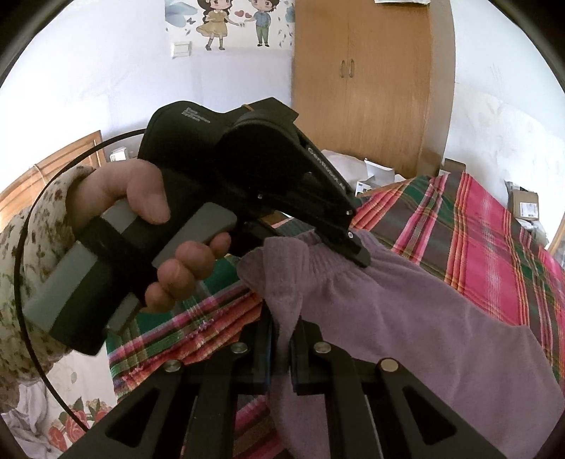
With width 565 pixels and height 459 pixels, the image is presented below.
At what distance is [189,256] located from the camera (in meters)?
0.09

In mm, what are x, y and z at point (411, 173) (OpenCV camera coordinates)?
(559, -317, 764)

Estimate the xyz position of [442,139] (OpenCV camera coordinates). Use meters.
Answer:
(0.905, -0.605, 0.839)

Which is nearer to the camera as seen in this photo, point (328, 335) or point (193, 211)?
point (193, 211)

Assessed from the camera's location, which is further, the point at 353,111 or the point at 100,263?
the point at 353,111

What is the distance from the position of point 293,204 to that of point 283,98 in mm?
1276

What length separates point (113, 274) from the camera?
6.6cm

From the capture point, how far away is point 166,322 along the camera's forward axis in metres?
0.16

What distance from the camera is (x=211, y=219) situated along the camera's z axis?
104 mm

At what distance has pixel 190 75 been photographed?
0.71 m

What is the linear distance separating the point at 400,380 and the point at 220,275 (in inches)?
6.89

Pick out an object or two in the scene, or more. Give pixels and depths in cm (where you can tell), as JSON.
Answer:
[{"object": "cartoon couple sticker", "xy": [232, 25]}, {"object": "wooden wardrobe", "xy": [363, 81], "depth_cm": 69.7}, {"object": "purple fleece garment", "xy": [405, 303], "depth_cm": 14.7}, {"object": "plaid sheet", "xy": [476, 226]}]

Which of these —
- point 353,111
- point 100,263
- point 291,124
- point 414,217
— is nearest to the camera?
point 100,263

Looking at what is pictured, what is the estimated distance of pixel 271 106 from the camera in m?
0.13

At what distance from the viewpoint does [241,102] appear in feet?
3.13

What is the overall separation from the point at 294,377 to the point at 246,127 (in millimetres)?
103

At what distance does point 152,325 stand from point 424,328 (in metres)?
0.22

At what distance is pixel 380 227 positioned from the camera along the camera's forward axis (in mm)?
264
